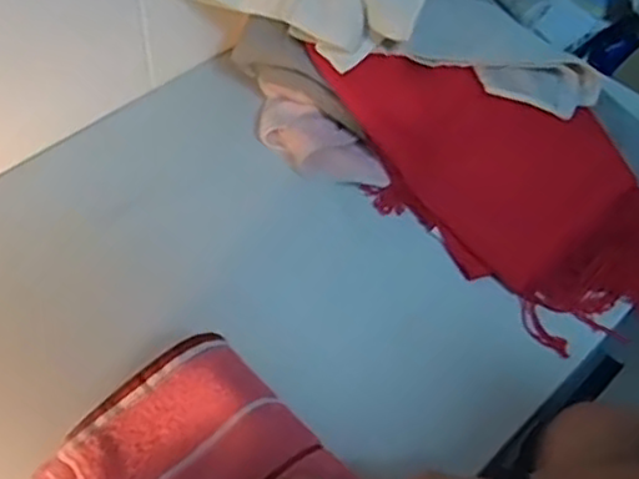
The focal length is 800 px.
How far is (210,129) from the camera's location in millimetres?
763

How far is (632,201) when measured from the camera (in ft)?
2.323

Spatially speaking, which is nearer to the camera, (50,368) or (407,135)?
(50,368)

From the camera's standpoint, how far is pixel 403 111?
28.73 inches

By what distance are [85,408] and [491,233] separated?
36.7 cm

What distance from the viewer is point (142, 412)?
55.4cm

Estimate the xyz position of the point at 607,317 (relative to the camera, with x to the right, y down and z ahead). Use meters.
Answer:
(0.241, 0.065, 0.668)

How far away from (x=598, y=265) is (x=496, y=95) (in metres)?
0.182

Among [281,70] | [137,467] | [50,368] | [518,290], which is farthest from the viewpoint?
[281,70]

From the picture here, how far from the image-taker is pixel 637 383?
3.956ft

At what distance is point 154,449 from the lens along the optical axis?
54.5 cm

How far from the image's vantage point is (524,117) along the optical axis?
73.4 centimetres

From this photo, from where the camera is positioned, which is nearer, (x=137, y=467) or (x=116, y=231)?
(x=137, y=467)

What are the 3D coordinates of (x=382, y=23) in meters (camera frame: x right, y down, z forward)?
(0.056, -0.193, 0.711)

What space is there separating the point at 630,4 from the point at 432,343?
0.617m

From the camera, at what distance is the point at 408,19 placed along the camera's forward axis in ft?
2.302

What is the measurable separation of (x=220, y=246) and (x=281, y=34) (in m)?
0.211

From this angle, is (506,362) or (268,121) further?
(268,121)

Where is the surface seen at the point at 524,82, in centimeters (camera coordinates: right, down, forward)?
(19.1, -14.6, 74.3)

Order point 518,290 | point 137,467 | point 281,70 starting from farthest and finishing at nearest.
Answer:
1. point 281,70
2. point 518,290
3. point 137,467

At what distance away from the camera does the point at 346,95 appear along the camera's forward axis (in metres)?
0.742

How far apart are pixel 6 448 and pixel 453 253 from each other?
39.6 centimetres

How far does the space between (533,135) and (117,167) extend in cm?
38.3
